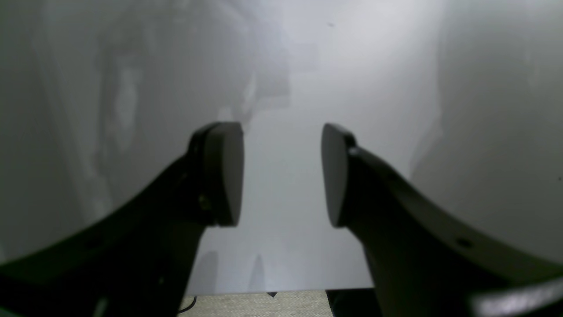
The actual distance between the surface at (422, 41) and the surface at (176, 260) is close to 32.0 cm.
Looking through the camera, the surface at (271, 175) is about 22.8 cm away.
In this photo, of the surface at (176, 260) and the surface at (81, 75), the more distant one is the surface at (81, 75).
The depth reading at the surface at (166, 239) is 7.3 cm.
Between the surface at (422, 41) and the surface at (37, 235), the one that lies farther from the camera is the surface at (422, 41).
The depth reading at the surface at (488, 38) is 29.1 cm.
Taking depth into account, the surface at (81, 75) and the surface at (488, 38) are 43.6 cm apart.
